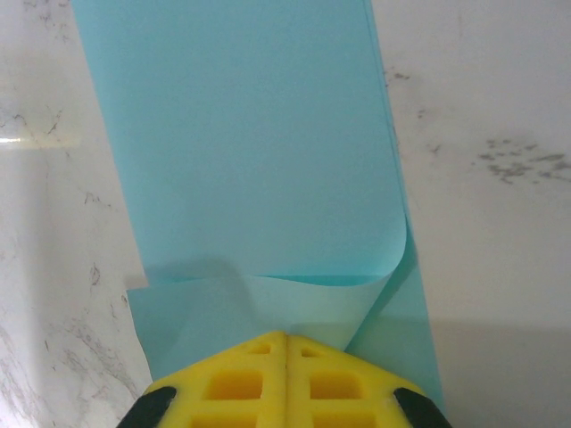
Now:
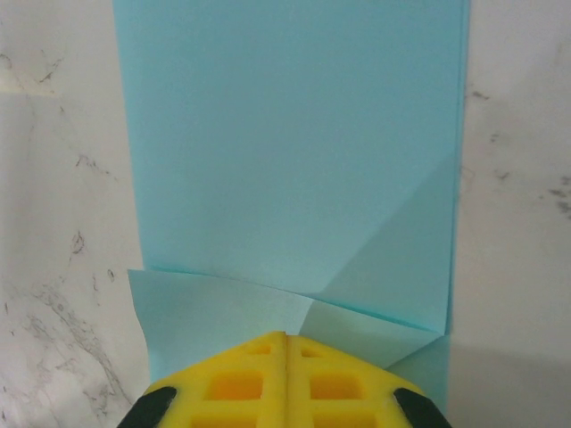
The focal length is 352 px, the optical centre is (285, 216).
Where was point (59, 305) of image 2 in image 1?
[87, 336]
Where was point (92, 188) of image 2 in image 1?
[99, 222]
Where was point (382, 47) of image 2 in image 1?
[311, 48]
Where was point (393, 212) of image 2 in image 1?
[347, 201]
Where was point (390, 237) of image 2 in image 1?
[348, 226]
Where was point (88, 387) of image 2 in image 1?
[120, 412]
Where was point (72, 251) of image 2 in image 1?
[91, 283]
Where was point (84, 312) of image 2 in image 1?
[107, 340]
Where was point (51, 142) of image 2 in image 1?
[63, 185]
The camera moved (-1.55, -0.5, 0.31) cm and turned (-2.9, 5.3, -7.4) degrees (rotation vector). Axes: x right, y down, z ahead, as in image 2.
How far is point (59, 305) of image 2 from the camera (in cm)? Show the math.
In image 1: (87, 336)
Lens distortion: small
Without the rotation = (87, 336) rotated by (2.9, -5.3, 7.4) degrees = (31, 293)
Shift in x = 31 - 59 = -28 px
Pixels from centre = 31 - 285 = -254 px
Depth = (focal length * move right - pixels from centre * move ahead) / shift = (352 * (-1.55) - (-254) * 0.31) / (-28) = (-545.6 - (-78.74)) / (-28) = -466.86 / (-28) = 16.7 cm
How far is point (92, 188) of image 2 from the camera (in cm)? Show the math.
In image 1: (99, 222)
Lens distortion: small
Without the rotation = (99, 222) rotated by (2.9, -5.3, 7.4) degrees = (57, 176)
Shift in x = 57 - 92 = -35 px
Pixels from centre = 57 - 285 = -228 px
Depth = (focal length * move right - pixels from centre * move ahead) / shift = (352 * (-1.55) - (-228) * 0.31) / (-35) = (-545.6 - (-70.68)) / (-35) = -474.92 / (-35) = 13.6 cm
